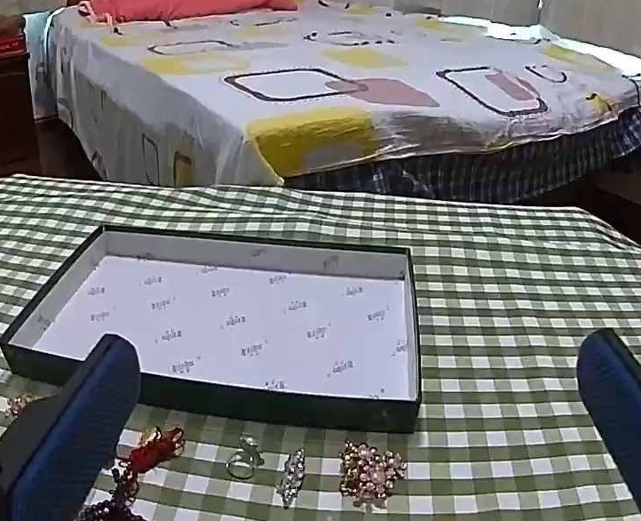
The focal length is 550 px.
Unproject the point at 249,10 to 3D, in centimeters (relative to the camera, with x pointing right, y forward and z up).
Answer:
(-33.3, 226.4, 111.7)

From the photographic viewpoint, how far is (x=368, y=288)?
53.6 centimetres

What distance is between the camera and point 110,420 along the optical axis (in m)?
0.10

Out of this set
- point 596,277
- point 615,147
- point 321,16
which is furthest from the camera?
point 321,16

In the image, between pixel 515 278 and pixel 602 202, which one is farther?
pixel 602 202

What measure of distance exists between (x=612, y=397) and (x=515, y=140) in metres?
1.07

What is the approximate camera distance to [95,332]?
0.46 metres

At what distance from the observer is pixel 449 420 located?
387 millimetres

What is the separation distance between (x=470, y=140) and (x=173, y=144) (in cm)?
56.2

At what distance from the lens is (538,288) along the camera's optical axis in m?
0.54

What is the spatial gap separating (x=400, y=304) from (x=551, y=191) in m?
0.94

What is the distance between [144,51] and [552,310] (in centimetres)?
123.9

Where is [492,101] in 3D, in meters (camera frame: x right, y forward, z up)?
(0.374, 1.109, 0.341)

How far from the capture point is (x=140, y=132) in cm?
110.6

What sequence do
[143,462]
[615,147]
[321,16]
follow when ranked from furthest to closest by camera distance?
[321,16] > [615,147] > [143,462]

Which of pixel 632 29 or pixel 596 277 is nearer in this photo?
pixel 596 277

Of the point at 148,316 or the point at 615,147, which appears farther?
the point at 615,147

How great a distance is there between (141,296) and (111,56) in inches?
43.01

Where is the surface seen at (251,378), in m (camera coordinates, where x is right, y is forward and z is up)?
(-0.055, 0.425, -0.094)

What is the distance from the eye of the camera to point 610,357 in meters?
0.10

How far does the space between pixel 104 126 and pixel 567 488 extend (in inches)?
56.52

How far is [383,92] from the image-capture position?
3.208ft

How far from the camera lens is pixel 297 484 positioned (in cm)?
33.7
